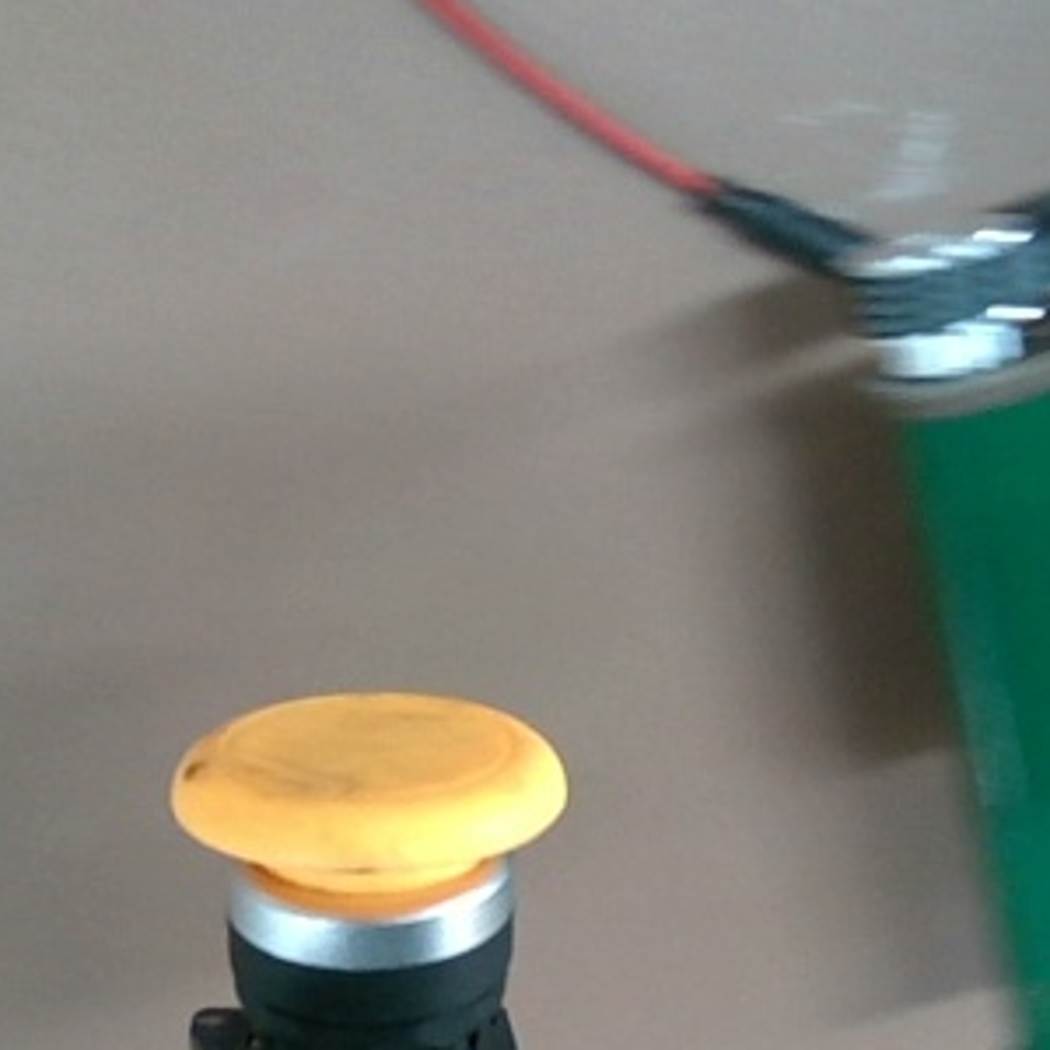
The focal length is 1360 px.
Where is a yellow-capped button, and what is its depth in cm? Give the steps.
Position in the image: (365, 799)
Edges: (173, 803), (561, 803)
Span in the image = 561 - 173 = 388 px
True span ≈ 3.7 cm
Distance = focal length × true span / span in the image = 1360 × 3.7 / 388 = 13.0 cm
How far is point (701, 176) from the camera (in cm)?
27.2
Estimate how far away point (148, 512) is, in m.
0.293
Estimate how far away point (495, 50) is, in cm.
26.2
